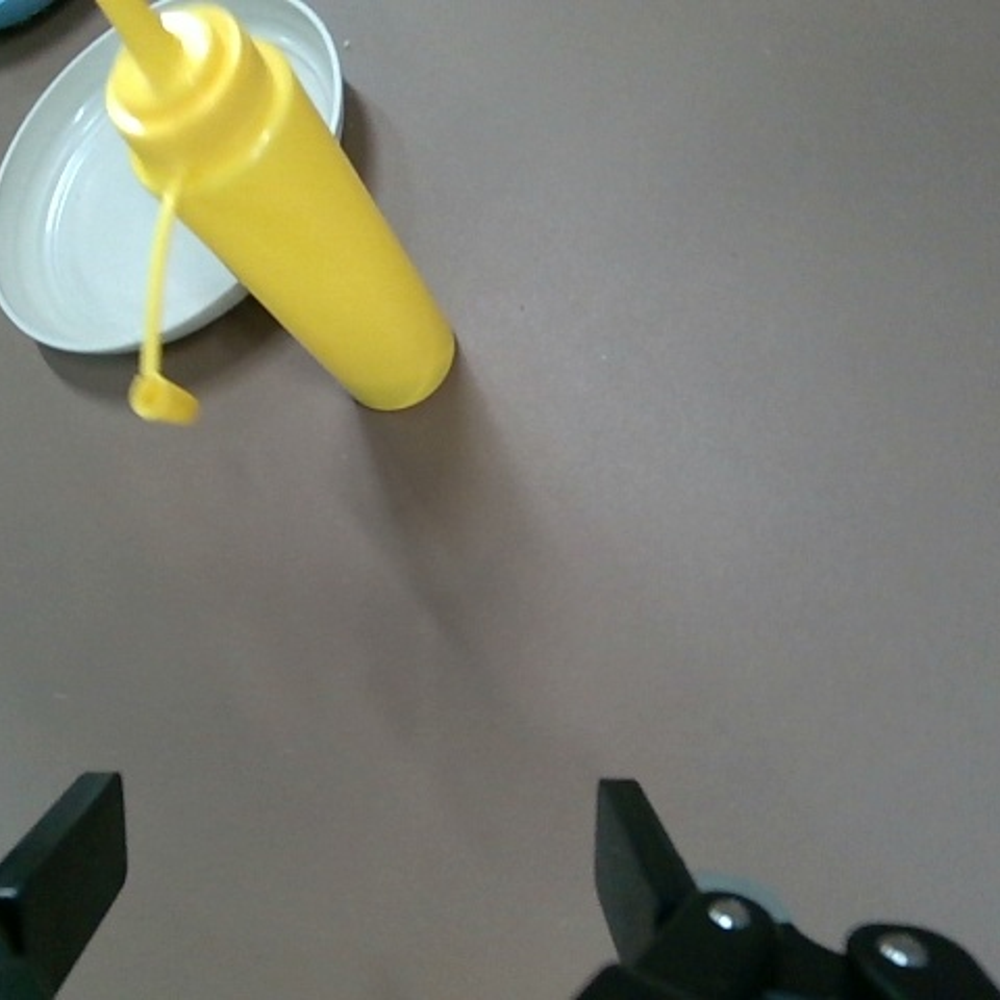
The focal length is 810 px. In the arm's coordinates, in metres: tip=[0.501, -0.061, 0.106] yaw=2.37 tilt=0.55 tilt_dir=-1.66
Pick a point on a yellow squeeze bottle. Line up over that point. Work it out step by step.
Yellow squeeze bottle: pixel (234, 146)
Going straight down, the gripper lands at: (507, 779)
Gap right in the image ≈ -0.021 m
Gap up in the image ≈ 0.143 m
Image right, in the arm's axes = (cos(yaw), sin(yaw)) = (cos(2.37), sin(2.37)) = (-0.717, 0.697)
Image up, in the arm's axes = (-sin(yaw), cos(yaw)) = (-0.697, -0.717)
Move = gap right × image right + gap up × image up = -0.021 × (-0.717, 0.697) + 0.143 × (-0.697, -0.717) = (-0.085, -0.117) m
Goal = tip + move = (0.501, -0.061) + (-0.085, -0.117) = (0.416, -0.178) m
Distance to move = √((-0.085)² + (-0.117)²) = 0.145 m
Lined up before the move (within 0.02 m)? 0.145 ≥ 0.02, so no
